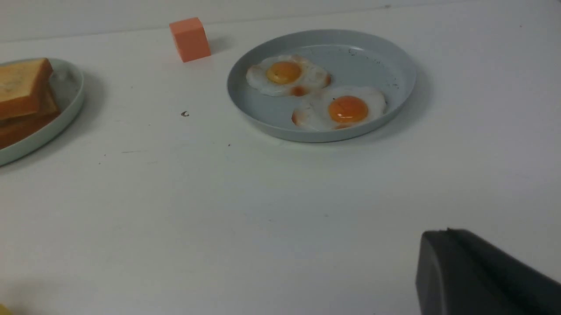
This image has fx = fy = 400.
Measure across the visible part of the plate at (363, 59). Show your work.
Actual size: about 18.4 cm
Edges: (227, 85), (413, 85)
Apparent size = 413 - 227 = 186 px
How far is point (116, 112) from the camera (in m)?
0.417
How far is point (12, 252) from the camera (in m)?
0.297
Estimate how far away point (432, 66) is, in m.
0.427
